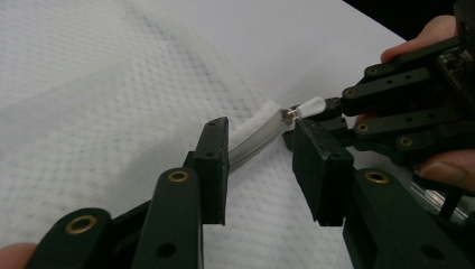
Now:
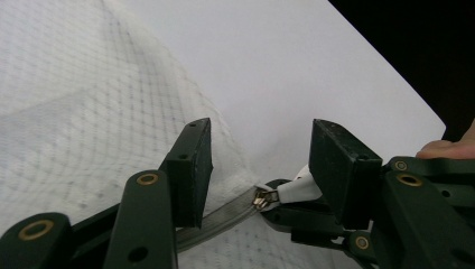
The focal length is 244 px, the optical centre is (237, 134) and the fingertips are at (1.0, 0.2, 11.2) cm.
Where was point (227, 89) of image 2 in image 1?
[244, 50]
